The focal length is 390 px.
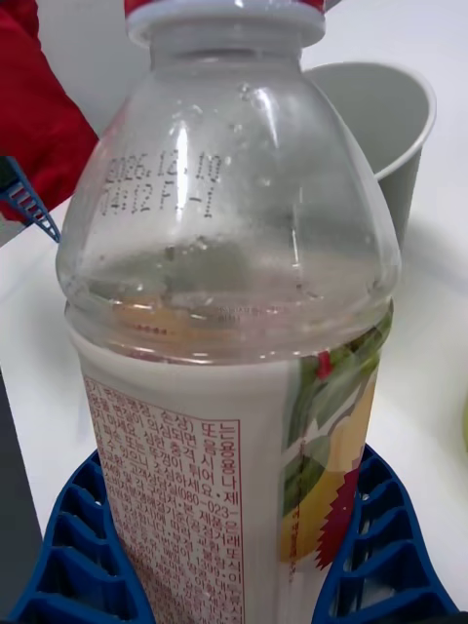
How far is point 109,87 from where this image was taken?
137.6cm

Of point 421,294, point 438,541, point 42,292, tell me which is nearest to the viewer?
point 438,541

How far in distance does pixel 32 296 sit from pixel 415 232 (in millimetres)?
641

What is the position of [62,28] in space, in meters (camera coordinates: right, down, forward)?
(-0.522, -0.894, 1.182)

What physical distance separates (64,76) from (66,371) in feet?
3.851

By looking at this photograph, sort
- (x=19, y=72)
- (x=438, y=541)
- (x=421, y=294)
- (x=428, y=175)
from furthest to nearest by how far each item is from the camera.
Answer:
(x=19, y=72), (x=428, y=175), (x=421, y=294), (x=438, y=541)

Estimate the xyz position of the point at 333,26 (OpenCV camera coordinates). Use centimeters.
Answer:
(24.4, -67.6, 88.7)

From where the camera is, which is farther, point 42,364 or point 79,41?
point 79,41

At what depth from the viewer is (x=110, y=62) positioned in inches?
52.06

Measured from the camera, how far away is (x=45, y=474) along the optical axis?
48.4 cm

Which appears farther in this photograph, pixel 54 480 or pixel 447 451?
pixel 54 480

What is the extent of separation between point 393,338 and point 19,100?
1008 millimetres

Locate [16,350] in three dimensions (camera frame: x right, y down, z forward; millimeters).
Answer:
(-352, 58, 626)

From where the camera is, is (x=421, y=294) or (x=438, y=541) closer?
(x=438, y=541)

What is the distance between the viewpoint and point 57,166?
1039 mm

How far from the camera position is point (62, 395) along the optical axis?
0.550 metres

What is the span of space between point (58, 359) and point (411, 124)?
55.3 centimetres

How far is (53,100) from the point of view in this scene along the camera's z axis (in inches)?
38.89

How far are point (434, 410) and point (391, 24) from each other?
32.51 inches

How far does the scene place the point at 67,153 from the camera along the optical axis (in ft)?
3.427

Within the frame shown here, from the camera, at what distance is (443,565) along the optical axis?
0.327 metres

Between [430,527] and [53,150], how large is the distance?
1139 millimetres

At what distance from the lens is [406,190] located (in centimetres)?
32.7
